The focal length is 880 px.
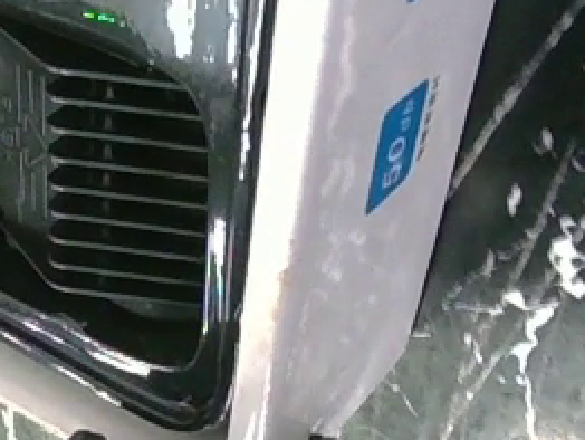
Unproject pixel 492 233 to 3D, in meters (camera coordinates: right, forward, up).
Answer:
(0.035, 0.159, -0.003)

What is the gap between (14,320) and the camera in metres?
0.151

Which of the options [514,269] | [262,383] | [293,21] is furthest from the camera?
[514,269]

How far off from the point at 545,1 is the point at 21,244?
0.092 metres

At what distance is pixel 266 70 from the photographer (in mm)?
94

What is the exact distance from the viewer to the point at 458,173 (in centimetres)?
15.7

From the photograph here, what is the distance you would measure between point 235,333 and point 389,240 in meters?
0.028

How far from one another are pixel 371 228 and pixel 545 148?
4.3cm

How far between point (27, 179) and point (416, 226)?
6.2cm

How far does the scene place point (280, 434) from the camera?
121mm

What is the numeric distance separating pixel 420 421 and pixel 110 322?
7.6cm

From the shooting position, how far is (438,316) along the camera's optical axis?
17.2cm

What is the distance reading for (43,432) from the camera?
0.266 meters

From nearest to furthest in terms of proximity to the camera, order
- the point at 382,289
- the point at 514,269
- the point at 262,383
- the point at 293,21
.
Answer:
1. the point at 293,21
2. the point at 262,383
3. the point at 382,289
4. the point at 514,269

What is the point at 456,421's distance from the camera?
0.181m

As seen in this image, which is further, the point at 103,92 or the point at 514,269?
the point at 514,269

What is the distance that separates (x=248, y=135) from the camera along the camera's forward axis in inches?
3.92

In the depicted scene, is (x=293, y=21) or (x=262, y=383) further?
(x=262, y=383)

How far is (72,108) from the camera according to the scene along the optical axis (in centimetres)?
12.8

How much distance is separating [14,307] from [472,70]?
0.085 metres

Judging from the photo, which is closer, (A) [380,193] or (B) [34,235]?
(A) [380,193]

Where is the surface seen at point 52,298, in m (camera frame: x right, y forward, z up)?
(-0.041, 0.147, -0.013)

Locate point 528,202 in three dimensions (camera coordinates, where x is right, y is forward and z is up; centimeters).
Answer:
(4.0, 15.3, 0.3)
